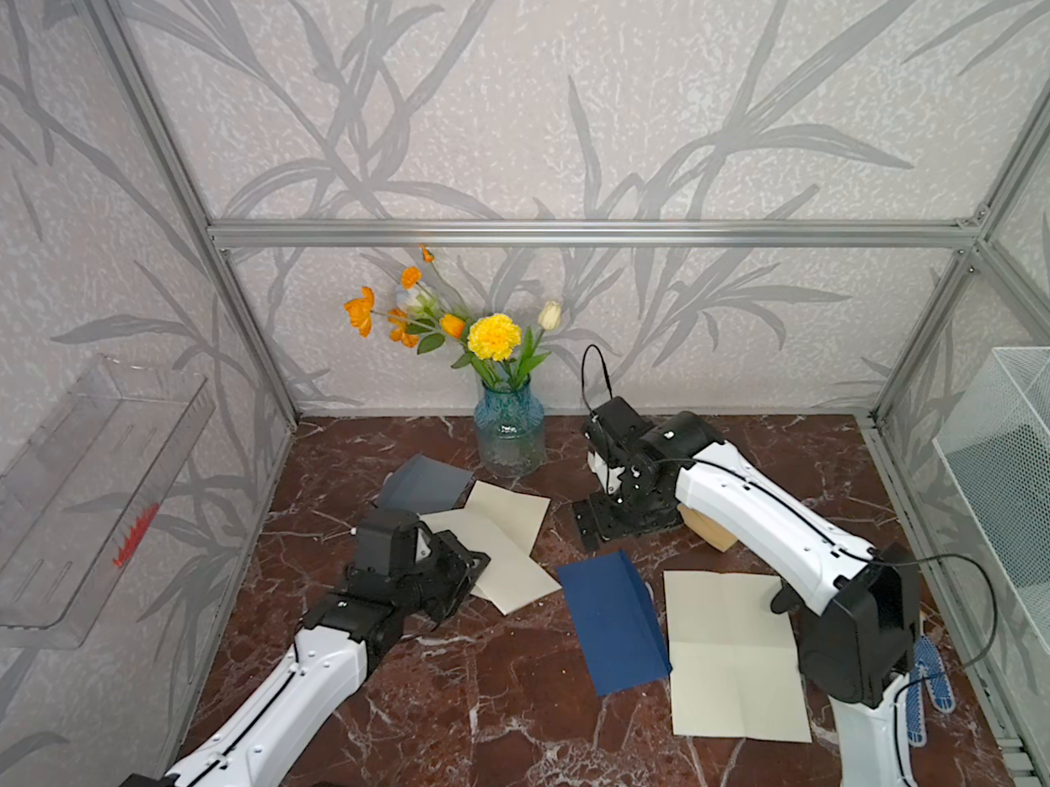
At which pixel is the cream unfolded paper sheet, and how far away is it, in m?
(736, 686), 0.889 m
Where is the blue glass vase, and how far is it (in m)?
(509, 425), 1.048 m
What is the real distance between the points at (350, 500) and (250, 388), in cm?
28.3
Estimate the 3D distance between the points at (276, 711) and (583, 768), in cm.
46.4
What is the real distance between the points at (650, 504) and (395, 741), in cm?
48.2
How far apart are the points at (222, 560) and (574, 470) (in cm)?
62.1
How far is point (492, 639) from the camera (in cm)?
93.3
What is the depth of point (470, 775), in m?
0.814
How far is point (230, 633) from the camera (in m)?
0.941
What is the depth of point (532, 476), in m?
1.136
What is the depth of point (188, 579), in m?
0.943
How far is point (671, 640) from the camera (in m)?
0.918
